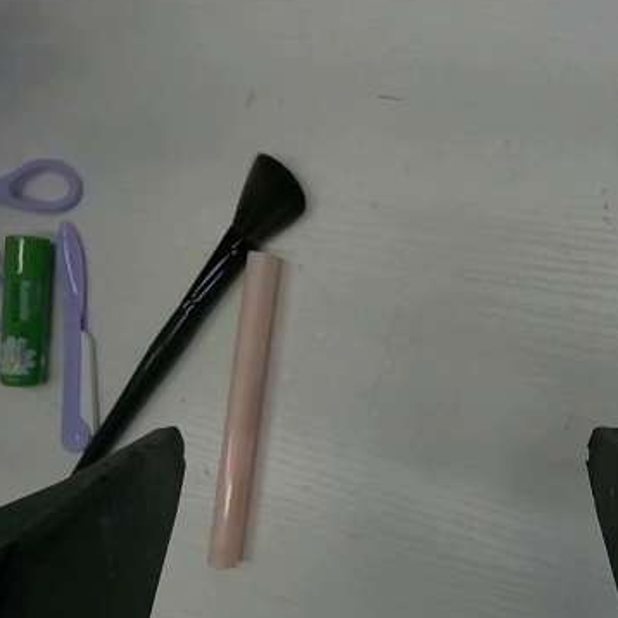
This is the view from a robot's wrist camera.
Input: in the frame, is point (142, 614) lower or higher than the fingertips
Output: In the frame, point (142, 614) appears lower than the fingertips.
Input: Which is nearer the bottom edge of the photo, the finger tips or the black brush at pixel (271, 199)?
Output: The finger tips are nearer the bottom of the photo than the black brush at pixel (271, 199).
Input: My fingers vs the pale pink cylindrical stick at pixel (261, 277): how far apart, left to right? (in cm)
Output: 4.9 cm to the left, more or less.
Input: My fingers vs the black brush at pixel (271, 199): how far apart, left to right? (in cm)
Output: 4.4 cm to the left, more or less.
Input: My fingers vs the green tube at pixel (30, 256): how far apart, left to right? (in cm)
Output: 15.7 cm to the left, more or less.
